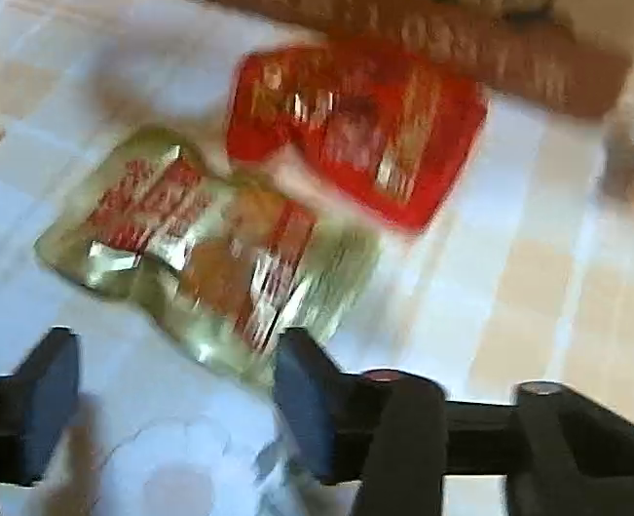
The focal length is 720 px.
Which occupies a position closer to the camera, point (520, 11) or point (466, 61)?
point (520, 11)

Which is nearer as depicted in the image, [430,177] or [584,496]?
[584,496]

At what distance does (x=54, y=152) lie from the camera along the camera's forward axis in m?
0.22

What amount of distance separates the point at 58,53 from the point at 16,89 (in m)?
0.02

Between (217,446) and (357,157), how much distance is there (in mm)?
94

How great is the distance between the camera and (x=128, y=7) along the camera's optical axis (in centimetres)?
26.0

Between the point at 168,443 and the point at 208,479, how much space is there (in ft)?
0.04

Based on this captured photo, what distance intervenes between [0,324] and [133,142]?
0.236ft

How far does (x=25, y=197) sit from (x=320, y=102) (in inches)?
3.76

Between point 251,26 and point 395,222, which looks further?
point 251,26

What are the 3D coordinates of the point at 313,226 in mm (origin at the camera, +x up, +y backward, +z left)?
(9, -203, 1)

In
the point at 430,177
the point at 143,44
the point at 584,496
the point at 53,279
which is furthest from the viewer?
the point at 143,44

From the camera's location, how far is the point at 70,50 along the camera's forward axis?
0.24m

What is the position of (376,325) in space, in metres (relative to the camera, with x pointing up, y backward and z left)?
(-0.018, -0.191, -0.016)

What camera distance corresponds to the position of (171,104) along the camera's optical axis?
0.23 m

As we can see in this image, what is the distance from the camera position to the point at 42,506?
0.512 feet

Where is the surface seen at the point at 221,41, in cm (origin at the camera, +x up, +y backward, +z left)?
(7.7, -25.1, 3.3)

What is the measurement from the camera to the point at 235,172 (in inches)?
8.41

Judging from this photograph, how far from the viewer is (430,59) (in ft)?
0.78

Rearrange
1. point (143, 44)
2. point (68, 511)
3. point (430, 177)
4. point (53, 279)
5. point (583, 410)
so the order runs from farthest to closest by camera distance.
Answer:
point (143, 44) > point (430, 177) > point (53, 279) > point (68, 511) > point (583, 410)

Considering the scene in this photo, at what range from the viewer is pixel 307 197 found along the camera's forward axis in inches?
8.30

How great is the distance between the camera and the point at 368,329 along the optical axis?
18.9 centimetres
